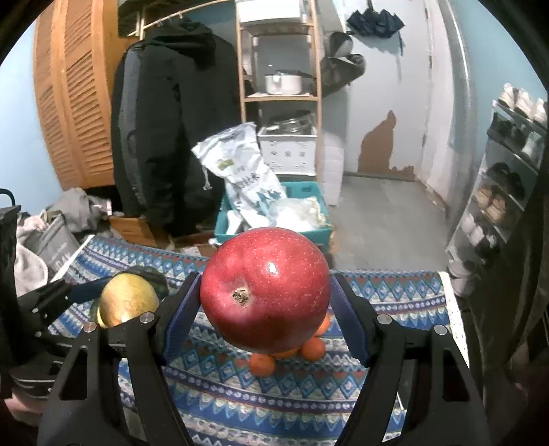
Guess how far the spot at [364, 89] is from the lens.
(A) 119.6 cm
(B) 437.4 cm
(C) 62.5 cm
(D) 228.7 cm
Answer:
(A) 119.6 cm
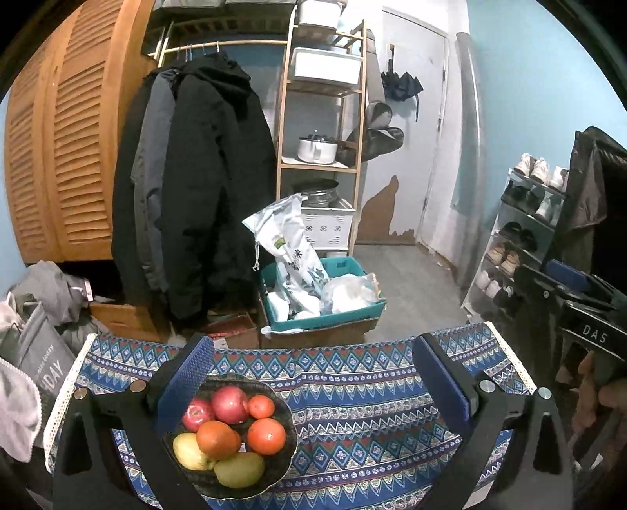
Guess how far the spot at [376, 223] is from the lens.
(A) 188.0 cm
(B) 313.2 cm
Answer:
(A) 188.0 cm
